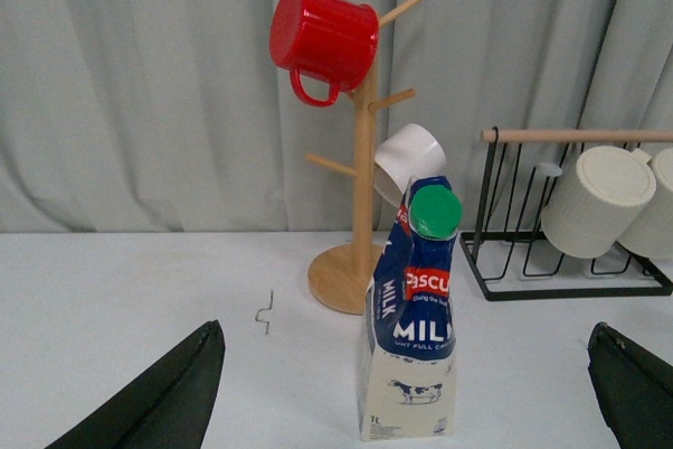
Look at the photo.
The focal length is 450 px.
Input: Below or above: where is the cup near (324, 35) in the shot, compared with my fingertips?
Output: above
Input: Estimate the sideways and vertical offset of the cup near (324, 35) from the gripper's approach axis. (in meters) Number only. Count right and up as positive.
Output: -0.034, 0.029
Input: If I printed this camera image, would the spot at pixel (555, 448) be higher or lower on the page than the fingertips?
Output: lower
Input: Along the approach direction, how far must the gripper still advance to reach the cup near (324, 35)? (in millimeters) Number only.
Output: 300
